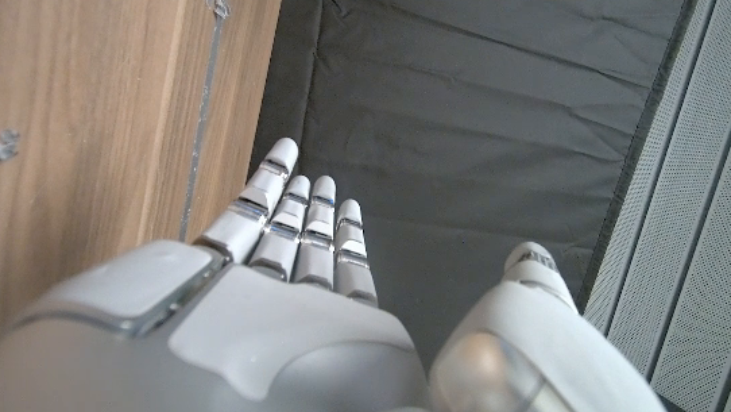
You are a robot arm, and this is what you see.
| distance from camera to the spot at <306, 141> | 60.9 cm |
| distance camera to the spot at <135, 60> | 20.3 cm |
| depth to the spot at <522, 234> | 72.4 cm |
| the spot at <163, 207> camera distance | 28.4 cm |
| depth reading for the spot at <685, 310> | 113.9 cm |
| the spot at <607, 308> depth | 133.1 cm |
| spatial distance the spot at <306, 141> to the spot at <685, 310> | 147.7 cm |
| the spot at <695, 264> distance from viewpoint | 114.1 cm |
